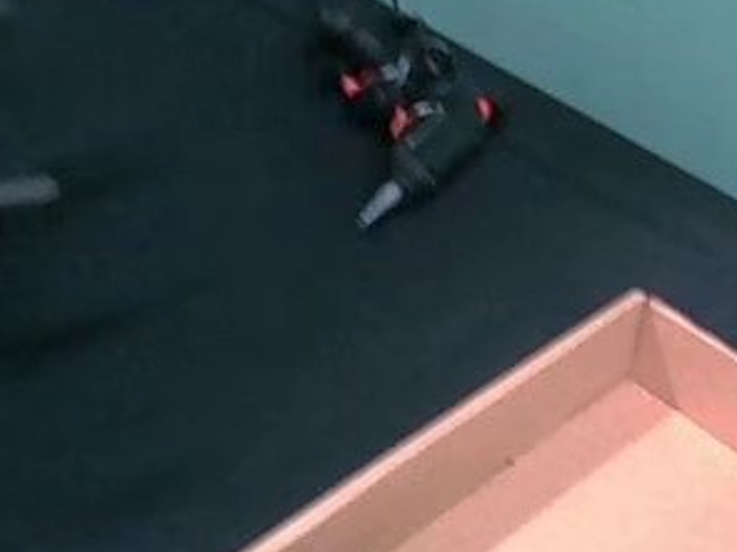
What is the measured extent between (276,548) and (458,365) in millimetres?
131

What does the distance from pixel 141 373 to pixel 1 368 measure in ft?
0.170

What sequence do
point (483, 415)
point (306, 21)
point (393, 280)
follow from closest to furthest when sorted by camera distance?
point (483, 415)
point (393, 280)
point (306, 21)

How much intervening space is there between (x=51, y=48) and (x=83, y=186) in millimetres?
138

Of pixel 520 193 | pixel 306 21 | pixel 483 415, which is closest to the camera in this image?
pixel 483 415

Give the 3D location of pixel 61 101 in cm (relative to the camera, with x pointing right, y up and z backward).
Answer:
(-15.6, 8.9, -52.9)

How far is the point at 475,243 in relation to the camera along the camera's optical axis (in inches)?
17.24

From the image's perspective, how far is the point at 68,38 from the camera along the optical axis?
1.898 ft

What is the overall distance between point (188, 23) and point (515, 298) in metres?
0.293

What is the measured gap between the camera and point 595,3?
85.5cm

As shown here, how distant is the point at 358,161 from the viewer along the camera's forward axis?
48.8cm

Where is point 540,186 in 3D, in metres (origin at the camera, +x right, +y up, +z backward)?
(0.084, 0.043, -0.471)

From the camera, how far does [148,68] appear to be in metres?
0.555

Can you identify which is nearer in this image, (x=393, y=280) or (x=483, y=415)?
(x=483, y=415)

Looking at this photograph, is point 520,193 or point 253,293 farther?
point 520,193

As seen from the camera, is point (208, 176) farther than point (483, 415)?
Yes

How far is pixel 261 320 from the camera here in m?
0.400

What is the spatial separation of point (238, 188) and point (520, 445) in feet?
0.654

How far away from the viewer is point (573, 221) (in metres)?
0.450

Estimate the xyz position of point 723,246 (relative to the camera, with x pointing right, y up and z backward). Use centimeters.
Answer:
(16.1, 1.4, -43.3)

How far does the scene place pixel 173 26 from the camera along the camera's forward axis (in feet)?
1.950

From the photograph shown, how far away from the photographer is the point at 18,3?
612mm

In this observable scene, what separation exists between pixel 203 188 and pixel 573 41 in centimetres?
53.1
